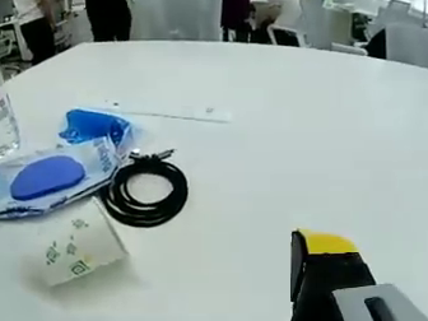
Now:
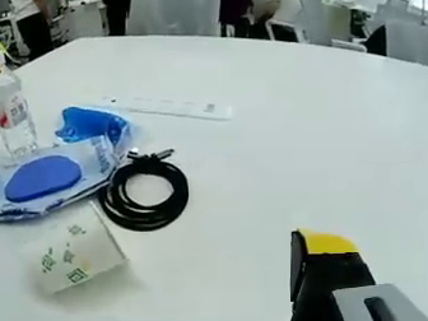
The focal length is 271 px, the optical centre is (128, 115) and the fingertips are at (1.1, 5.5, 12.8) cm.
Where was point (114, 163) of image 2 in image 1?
[116, 163]
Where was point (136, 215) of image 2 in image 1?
[137, 212]
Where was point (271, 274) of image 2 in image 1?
[270, 272]
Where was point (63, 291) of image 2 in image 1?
[65, 283]
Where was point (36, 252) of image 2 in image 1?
[40, 246]
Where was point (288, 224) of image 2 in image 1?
[288, 225]
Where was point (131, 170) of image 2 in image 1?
[133, 169]
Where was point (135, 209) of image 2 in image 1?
[136, 206]
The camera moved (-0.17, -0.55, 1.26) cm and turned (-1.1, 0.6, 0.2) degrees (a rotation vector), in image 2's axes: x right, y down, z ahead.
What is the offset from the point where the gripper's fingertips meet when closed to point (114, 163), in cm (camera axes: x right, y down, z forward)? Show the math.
In image 1: (116, 163)
Lens distortion: small
Corrected for the turn = (116, 163) rotated by (1.1, -0.6, -0.2) degrees = (113, 158)
Disparity in y = 158 - 163 = -5 px, too small to triangulate
Estimated depth ~ 35.0 cm
Right of the camera = (x - centre x) * depth / focal length = (114 - 128) * 35.0 / 271 = -1.8 cm
Down from the camera = (y - centre y) * depth / focal length = (163 - 115) * 35.0 / 271 = 6.2 cm
Offset = (right, down, depth) - fingertips = (-1.8, 6.2, 35.0) - (1.1, 5.5, 12.8) = (-2.9, 0.7, 22.2) cm
Between the fingers? no
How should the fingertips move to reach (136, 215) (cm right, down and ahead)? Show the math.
In image 1: (137, 212)
Lens distortion: small
Corrected for the turn = (137, 212) rotated by (1.1, -0.6, -0.2) degrees = (134, 206)
Disparity in y = 206 - 215 = -9 px, too small to triangulate
Estimated depth ~ 30.1 cm
Right of the camera ~ 1.0 cm
Down from the camera ~ 11.7 cm
Offset = (right, down, depth) - fingertips = (1.0, 11.7, 30.1) - (1.1, 5.5, 12.8) = (-0.1, 6.2, 17.3) cm
Between the fingers? no
